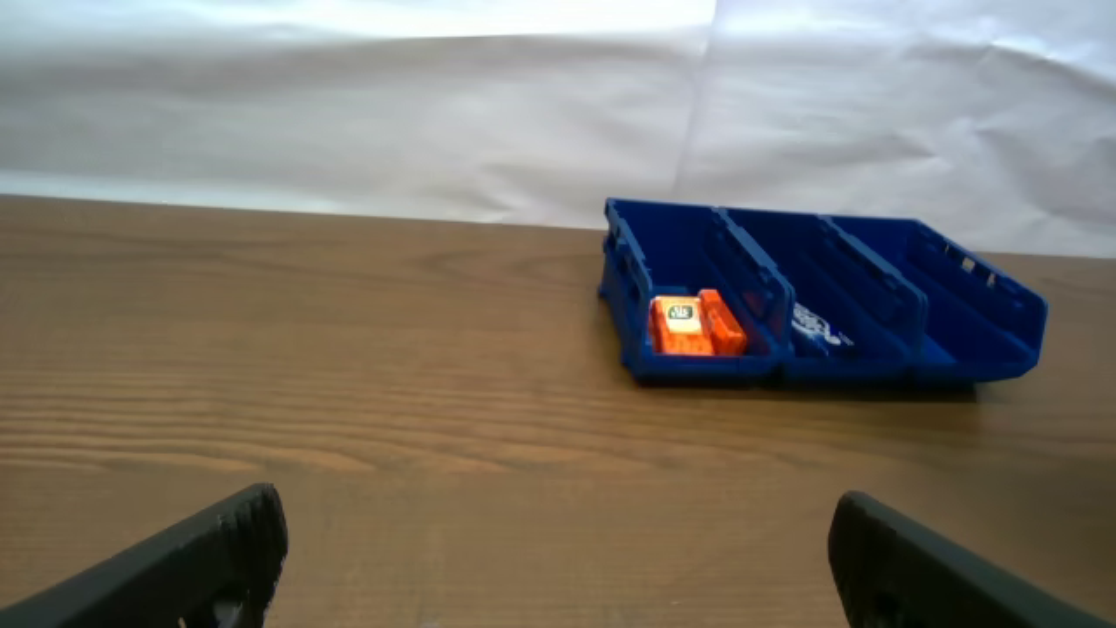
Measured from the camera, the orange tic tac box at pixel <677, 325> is 410 mm away.
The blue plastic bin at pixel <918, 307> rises 81 mm from the work surface.
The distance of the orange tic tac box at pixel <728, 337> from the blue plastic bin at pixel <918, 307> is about 129 mm.
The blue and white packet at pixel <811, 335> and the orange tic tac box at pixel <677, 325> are 106 mm apart.
